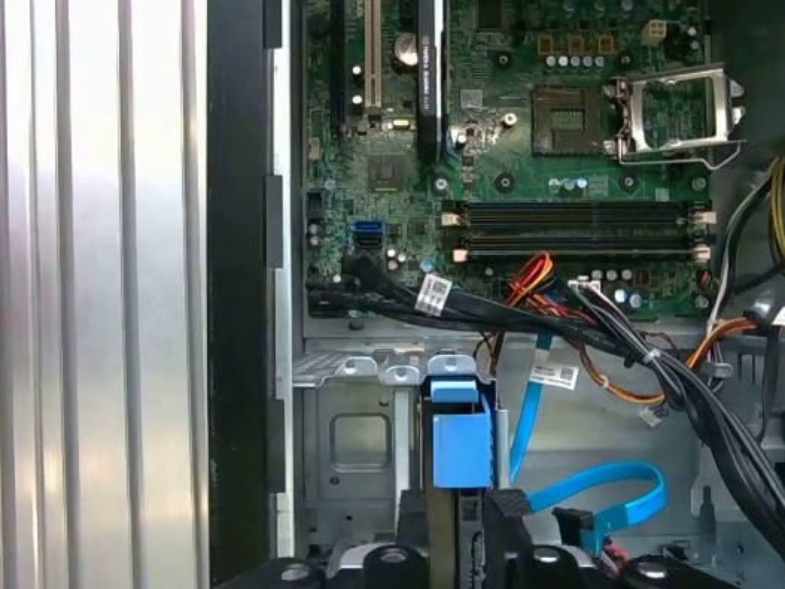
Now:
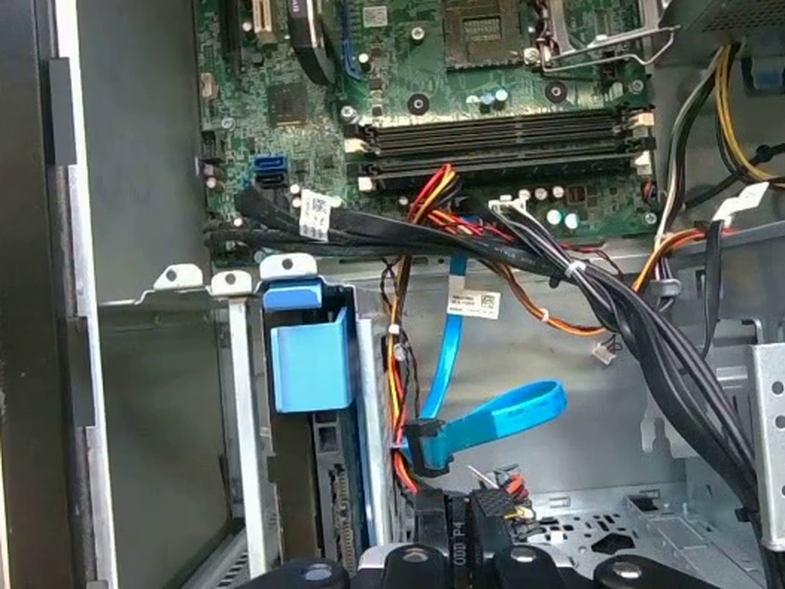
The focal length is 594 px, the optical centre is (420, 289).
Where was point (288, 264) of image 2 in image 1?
[451, 363]
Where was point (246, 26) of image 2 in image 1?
[356, 99]
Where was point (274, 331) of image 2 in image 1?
[436, 418]
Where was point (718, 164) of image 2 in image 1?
[764, 257]
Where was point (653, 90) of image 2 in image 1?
[712, 186]
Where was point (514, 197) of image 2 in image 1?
[589, 277]
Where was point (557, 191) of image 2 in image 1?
[626, 274]
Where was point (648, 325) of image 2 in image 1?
[717, 415]
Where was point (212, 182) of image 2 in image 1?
[315, 240]
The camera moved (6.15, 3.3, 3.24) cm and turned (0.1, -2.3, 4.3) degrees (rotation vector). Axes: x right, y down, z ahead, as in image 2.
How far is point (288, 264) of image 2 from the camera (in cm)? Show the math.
Same point in image 1: (451, 363)
Lens distortion: small
Corrected for the turn = (451, 363) rotated by (-0.1, 2.3, -4.3) degrees = (480, 361)
Disparity in x = 480 - 288 = 192 px
Pixels from centre = 480 - 420 = 60 px
Depth = (focal length * move right - pixels from centre * move ahead) / disparity = (594 * 6.15 - 60 * 3.24) / 192 = (3653.1 - 194.4) / 192 = 3458.7 / 192 = 18.0 cm
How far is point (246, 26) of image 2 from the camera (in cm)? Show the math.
Same point in image 1: (356, 99)
Lens distortion: small
Corrected for the turn = (356, 99) rotated by (-0.1, 2.3, -4.3) degrees = (366, 105)
Disparity in x = 366 - 246 = 120 px
Pixels from centre = 366 - 420 = -54 px
Depth = (focal length * move right - pixels from centre * move ahead) / disparity = (594 * 6.15 - (-54) * 3.24) / 120 = (3653.1 - (-174.96)) / 120 = 3828.06 / 120 = 31.9 cm
